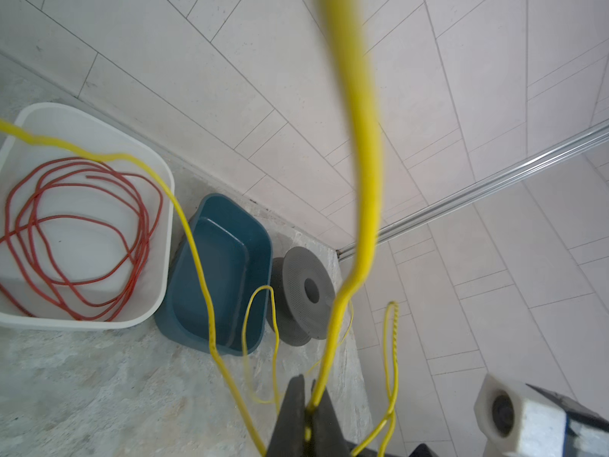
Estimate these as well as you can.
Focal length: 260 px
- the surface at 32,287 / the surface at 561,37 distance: 32.4 inches
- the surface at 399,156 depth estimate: 24.7 inches
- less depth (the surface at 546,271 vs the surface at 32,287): the surface at 32,287
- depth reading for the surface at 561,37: 17.9 inches
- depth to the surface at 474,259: 28.1 inches
